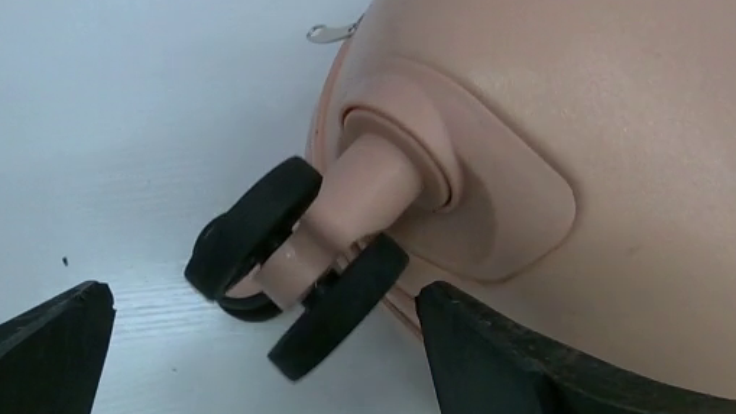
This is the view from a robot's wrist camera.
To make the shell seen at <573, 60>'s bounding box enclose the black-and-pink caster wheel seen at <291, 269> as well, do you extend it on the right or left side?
left
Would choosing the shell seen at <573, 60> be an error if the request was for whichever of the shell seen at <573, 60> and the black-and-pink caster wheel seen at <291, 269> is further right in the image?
no
